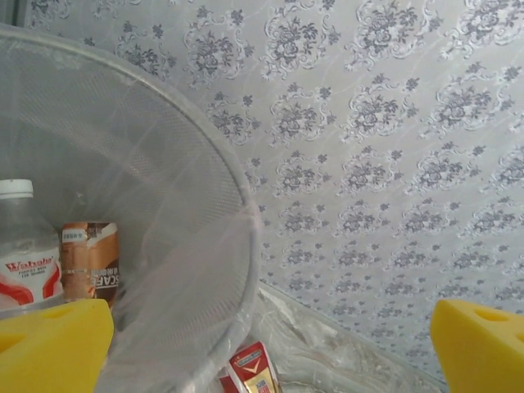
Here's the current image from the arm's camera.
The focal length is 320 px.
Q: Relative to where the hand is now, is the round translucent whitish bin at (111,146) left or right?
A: left
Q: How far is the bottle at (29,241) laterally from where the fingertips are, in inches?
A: left 9.0
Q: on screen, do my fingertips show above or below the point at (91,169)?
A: below
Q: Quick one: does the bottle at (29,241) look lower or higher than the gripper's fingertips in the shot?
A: higher
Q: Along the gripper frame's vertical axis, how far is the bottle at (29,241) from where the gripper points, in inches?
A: down 3.8
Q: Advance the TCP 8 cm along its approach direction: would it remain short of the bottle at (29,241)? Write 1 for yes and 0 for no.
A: 1
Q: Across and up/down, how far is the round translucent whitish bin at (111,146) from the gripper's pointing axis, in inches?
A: left 6.3; down 0.9
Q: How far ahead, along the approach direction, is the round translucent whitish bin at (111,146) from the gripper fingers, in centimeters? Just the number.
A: 24.3
